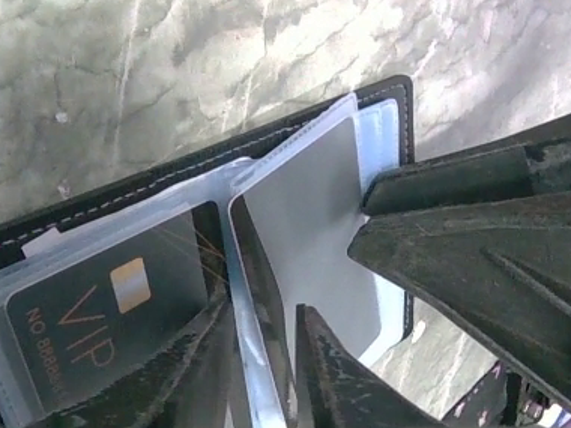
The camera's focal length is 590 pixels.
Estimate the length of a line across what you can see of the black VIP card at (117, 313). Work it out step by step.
True size ≈ 5.0 cm
Endpoints: (24, 357), (217, 266)
Size in pixels = √((217 - 24)² + (357 - 266)²) = 213 px
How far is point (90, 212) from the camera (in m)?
0.12
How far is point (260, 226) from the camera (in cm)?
15.2
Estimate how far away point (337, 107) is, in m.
0.17
